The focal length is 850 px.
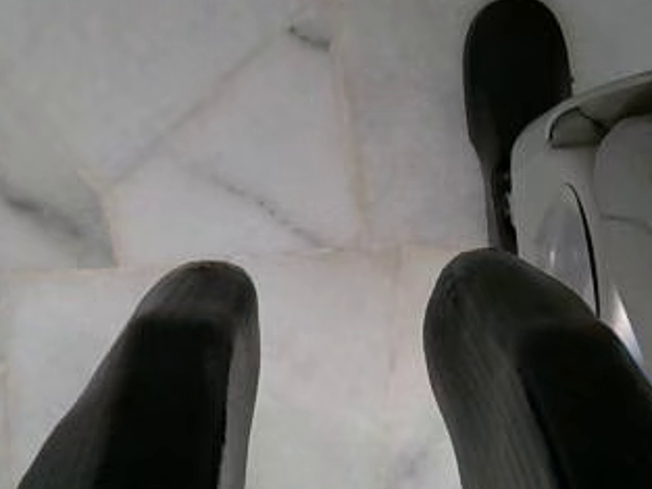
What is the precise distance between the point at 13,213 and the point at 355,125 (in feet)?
0.919

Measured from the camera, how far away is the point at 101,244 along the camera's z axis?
0.666 meters

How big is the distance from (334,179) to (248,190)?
0.065m

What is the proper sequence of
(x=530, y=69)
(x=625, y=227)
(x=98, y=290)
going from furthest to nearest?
(x=98, y=290), (x=530, y=69), (x=625, y=227)

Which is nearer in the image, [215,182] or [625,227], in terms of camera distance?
[625,227]

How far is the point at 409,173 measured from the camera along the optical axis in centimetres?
63.0

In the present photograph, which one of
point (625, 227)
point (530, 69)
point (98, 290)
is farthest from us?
point (98, 290)

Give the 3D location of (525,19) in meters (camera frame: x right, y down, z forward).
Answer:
(0.136, -0.154, 0.587)

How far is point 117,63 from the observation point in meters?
0.631

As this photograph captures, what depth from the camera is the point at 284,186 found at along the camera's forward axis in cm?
64.1

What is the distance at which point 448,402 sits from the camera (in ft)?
0.312

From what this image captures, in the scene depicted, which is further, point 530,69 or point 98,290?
point 98,290

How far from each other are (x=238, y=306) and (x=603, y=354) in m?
0.038

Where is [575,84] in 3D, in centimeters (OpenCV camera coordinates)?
(17.5, -11.3, 60.6)

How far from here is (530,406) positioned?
0.225 ft

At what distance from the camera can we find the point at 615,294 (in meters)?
0.207

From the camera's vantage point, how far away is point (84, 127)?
645 millimetres

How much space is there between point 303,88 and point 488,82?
0.434 ft

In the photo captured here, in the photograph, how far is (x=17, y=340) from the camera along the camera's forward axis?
0.694 meters

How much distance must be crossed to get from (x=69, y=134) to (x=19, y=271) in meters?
0.123

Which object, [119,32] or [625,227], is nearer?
[625,227]

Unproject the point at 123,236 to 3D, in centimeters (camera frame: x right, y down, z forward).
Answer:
(-15.9, -0.7, 66.3)

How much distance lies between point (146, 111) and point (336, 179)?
152mm
